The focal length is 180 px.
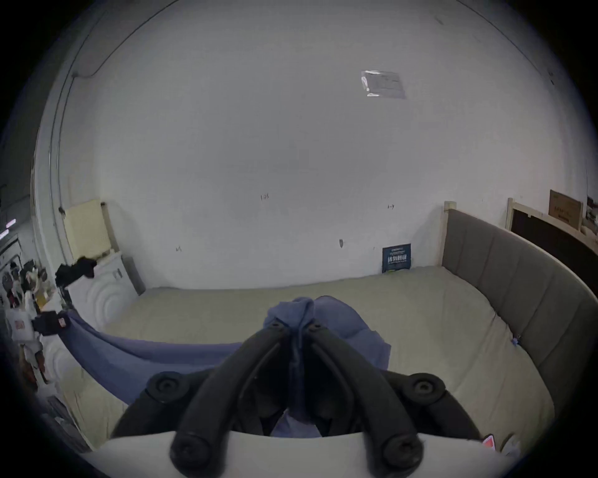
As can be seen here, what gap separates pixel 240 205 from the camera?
83.7 cm

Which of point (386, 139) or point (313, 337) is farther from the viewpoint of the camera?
point (386, 139)

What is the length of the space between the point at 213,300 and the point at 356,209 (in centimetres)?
88.2

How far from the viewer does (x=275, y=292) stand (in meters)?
0.869

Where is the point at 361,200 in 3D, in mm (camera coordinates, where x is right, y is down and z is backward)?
(295, -186, -793)

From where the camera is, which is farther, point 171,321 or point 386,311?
point 171,321

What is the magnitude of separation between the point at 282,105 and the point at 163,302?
50.41 inches

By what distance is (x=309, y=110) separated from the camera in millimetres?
667

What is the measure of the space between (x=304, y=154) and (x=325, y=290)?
2.112 ft

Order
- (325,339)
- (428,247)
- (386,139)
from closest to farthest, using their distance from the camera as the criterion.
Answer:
(325,339)
(386,139)
(428,247)

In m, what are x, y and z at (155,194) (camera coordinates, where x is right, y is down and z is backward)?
(-0.892, -0.280, -0.841)

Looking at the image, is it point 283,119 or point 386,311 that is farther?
point 283,119

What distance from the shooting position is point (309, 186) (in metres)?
0.789

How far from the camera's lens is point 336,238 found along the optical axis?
862 millimetres

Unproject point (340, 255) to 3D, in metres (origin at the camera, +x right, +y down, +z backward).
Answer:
(0.214, 0.080, -0.889)

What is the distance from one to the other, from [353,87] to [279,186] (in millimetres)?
613

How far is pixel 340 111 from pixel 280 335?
0.880 metres

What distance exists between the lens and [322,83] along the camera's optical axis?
612 mm

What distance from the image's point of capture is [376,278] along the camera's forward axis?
2.713 ft

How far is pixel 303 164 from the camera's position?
757 millimetres

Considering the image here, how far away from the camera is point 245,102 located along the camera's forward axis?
662 mm

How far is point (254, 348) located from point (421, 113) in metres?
1.087

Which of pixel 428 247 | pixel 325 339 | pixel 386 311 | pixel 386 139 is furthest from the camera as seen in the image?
pixel 428 247
